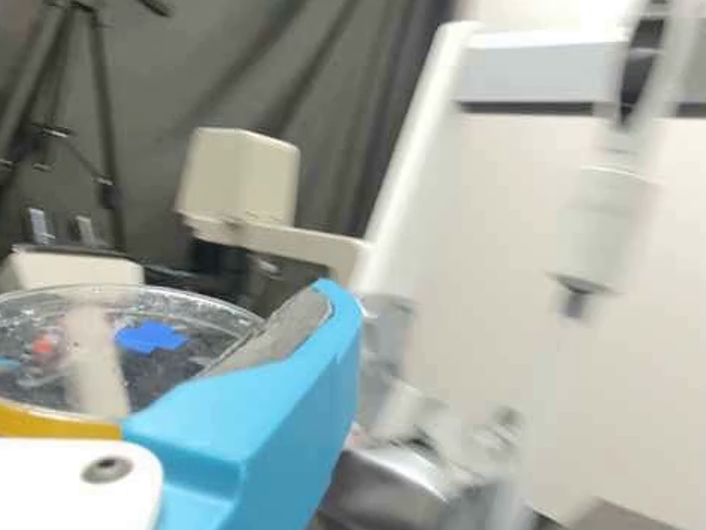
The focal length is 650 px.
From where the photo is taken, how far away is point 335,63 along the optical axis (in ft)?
4.114

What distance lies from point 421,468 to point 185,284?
8.44 inches

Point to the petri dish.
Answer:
(102, 375)

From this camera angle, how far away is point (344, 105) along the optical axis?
1295 millimetres

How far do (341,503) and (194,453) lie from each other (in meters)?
0.326

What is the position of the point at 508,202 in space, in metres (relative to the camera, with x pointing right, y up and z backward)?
(0.281, 0.115, -1.192)

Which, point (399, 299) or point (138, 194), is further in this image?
point (138, 194)

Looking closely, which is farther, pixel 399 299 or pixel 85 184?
pixel 85 184

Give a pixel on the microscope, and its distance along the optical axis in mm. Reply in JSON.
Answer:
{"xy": [241, 182], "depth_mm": 461}

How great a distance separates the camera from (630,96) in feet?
0.980

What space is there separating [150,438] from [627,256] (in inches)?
10.63

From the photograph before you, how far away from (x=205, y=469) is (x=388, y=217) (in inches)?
12.98

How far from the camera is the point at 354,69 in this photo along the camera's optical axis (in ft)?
4.253

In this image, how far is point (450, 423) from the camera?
437 mm

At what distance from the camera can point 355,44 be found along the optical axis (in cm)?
128.5

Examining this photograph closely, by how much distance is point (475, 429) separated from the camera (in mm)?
470

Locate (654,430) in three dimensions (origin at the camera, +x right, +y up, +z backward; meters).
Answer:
(0.459, -0.252, -1.042)

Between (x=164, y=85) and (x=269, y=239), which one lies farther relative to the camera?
(x=164, y=85)

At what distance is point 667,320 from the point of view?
1045 millimetres
